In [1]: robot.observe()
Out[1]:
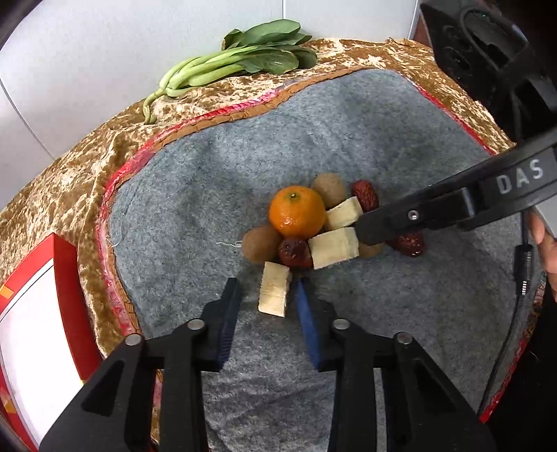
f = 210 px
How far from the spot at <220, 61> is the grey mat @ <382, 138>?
~0.201 m
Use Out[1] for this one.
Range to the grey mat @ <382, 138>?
~0.162 m
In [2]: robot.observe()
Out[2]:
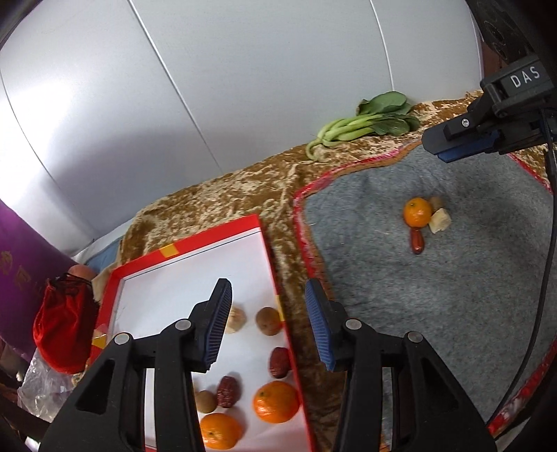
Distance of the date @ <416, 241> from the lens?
~0.182 m
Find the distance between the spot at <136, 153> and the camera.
~0.339 m
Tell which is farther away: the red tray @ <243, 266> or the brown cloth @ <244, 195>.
the brown cloth
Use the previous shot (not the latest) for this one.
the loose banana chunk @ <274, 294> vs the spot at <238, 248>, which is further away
the spot at <238, 248>
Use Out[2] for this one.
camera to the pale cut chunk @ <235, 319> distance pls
~0.183 m
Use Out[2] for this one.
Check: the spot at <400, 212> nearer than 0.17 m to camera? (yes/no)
no
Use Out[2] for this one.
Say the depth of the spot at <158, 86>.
~0.266 m
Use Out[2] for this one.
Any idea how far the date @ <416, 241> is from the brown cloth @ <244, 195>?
~0.249 m
